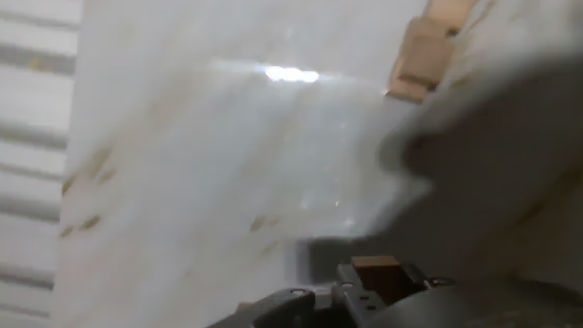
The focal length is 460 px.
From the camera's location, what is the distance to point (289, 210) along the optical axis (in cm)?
30.4

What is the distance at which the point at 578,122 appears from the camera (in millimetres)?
296

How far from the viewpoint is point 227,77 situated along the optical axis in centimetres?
30.7

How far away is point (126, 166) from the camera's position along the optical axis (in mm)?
310

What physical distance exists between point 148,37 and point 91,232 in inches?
5.27

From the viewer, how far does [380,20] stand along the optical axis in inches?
11.90

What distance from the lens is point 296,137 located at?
30.4 centimetres

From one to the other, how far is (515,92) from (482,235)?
9.4cm

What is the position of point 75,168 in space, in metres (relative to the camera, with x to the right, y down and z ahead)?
(-0.143, 0.003, 0.311)

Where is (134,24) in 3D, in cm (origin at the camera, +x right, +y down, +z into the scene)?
(-10.3, -9.2, 31.0)

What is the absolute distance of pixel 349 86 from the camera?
0.303 m

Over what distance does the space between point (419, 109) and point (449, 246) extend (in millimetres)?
90

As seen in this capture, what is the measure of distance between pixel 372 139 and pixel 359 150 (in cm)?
1.0

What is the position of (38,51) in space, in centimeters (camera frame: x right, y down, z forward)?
(-16.7, -7.5, 31.3)

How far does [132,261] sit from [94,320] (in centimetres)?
4.7

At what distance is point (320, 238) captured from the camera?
303mm

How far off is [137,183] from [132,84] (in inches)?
2.57

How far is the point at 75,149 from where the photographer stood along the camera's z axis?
0.311 meters
